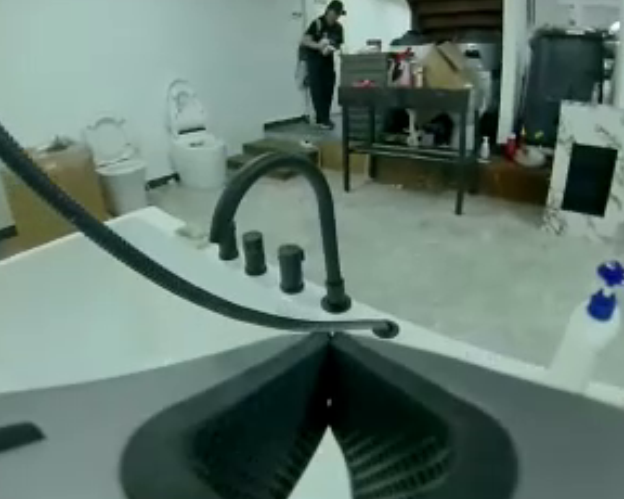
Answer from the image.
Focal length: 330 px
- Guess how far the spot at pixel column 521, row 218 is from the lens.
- approximately 1.97 m
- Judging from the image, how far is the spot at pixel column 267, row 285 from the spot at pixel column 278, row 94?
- approximately 3.70 m
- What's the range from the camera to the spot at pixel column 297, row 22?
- approximately 3.57 m
